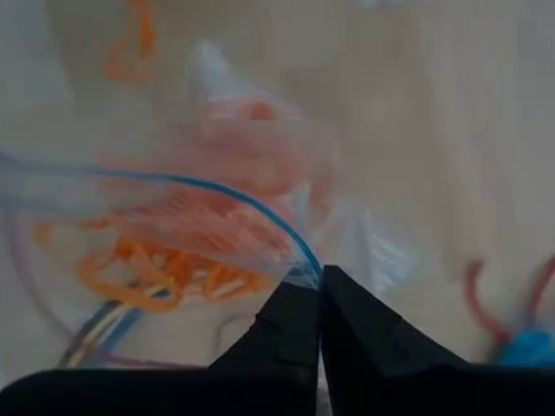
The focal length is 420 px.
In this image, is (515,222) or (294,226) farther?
(515,222)

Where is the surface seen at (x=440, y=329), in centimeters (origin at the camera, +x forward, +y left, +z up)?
(30.8, -12.0, -9.0)

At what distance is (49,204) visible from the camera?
0.828 ft

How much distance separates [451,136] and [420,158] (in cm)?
2.9

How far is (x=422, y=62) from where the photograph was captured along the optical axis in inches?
11.47

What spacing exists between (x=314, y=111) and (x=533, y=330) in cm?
22.7

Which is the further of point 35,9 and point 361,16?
point 361,16

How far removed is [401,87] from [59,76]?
222mm

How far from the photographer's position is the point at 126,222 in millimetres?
262

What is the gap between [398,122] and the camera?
0.956ft

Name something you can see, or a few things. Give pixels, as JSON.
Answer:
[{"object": "clear zip bag", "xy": [206, 208]}]

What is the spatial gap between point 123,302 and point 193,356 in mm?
58

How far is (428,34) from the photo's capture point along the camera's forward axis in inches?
11.45

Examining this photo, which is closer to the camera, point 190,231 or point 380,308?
point 380,308

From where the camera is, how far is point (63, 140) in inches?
9.89

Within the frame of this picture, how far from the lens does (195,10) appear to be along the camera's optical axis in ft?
0.85

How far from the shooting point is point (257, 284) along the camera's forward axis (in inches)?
10.98

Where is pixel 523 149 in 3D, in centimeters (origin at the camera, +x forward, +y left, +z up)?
(31.2, -18.4, 4.4)
